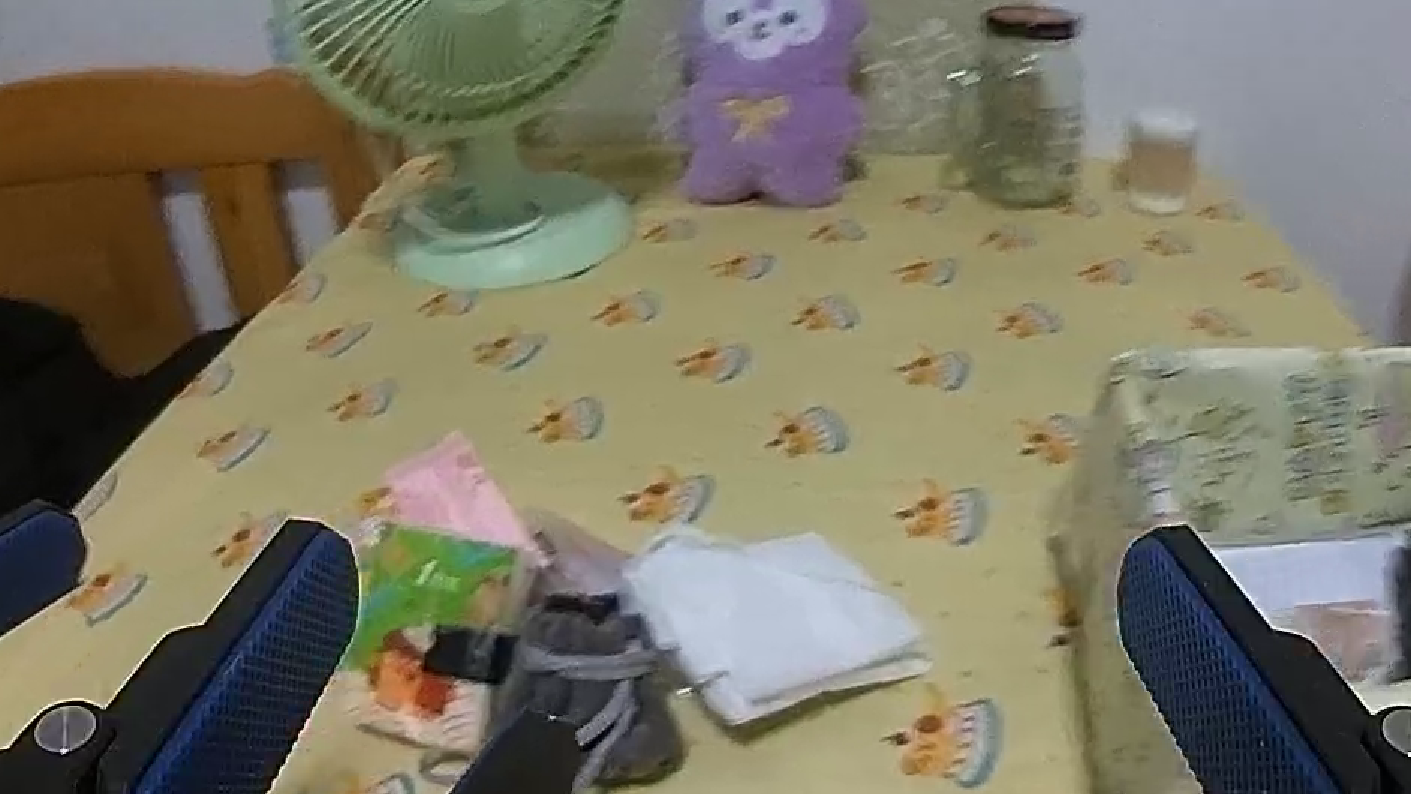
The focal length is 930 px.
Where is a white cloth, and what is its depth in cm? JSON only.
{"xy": [772, 625], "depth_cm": 26.7}
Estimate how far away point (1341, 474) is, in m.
0.290
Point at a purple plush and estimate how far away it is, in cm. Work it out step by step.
Location: (772, 23)
Opposite edges: (685, 59), (851, 59)
Size in the image = 851 − 685 = 166 px
Physical size ≈ 12.2 cm
Depth = focal length × physical size ÷ size in the image = 930 × 12.2 ÷ 166 = 68.3 cm
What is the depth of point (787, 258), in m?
0.597
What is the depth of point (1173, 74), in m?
0.715
